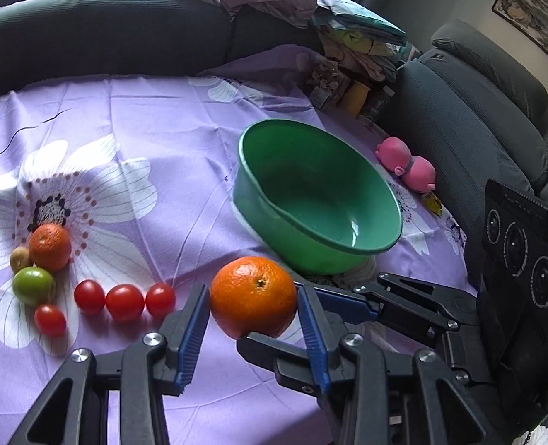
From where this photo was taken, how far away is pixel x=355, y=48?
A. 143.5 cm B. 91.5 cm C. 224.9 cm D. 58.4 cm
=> D.
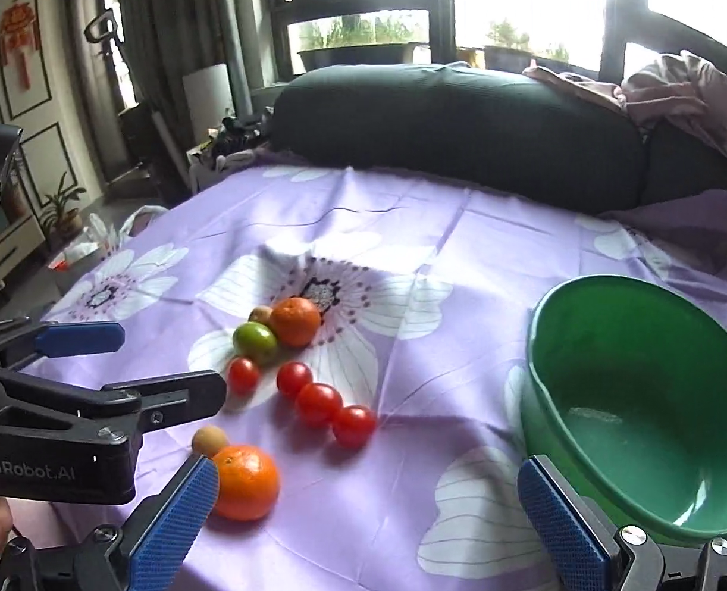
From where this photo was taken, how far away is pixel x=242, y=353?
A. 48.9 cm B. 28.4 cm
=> B.
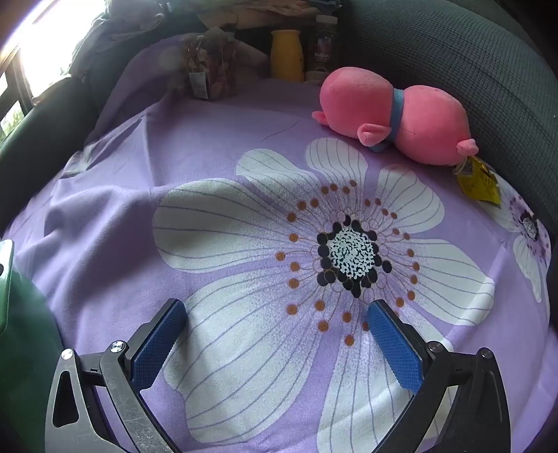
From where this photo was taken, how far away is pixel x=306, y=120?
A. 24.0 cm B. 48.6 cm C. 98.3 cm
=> A.
